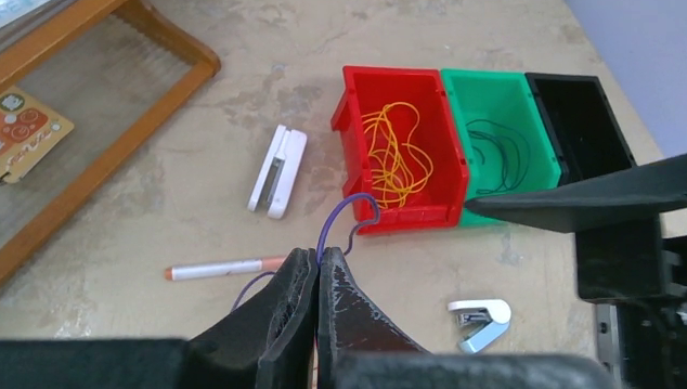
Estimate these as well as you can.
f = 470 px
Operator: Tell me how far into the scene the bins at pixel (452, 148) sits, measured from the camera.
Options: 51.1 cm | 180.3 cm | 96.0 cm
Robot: 51.1 cm
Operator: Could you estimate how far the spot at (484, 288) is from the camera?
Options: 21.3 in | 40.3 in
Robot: 21.3 in
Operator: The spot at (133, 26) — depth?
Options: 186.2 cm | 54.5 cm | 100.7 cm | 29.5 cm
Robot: 54.5 cm
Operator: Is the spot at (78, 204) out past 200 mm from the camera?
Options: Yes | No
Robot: Yes
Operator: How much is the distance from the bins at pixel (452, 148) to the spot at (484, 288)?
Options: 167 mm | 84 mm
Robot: 167 mm
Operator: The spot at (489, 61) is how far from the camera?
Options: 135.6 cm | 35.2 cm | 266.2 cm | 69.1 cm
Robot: 69.1 cm
